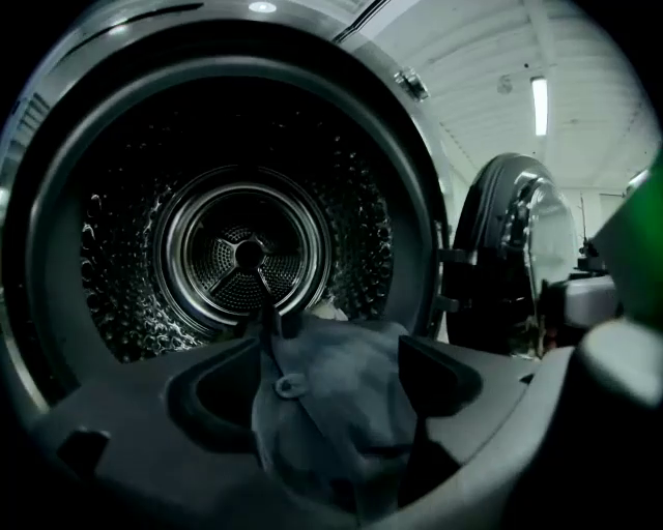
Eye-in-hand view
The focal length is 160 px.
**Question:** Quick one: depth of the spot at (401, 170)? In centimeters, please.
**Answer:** The depth is 14.6 centimeters.

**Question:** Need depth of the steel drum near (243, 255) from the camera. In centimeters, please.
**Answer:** That's 47.0 centimeters.

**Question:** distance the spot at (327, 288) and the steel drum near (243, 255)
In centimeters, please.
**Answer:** Somewhere around 31.7 centimeters.

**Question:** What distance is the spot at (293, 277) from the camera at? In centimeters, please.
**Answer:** 56.5 centimeters or so.

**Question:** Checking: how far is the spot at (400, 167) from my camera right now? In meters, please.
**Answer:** About 0.144 meters.

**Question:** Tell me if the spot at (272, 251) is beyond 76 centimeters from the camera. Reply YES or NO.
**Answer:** NO

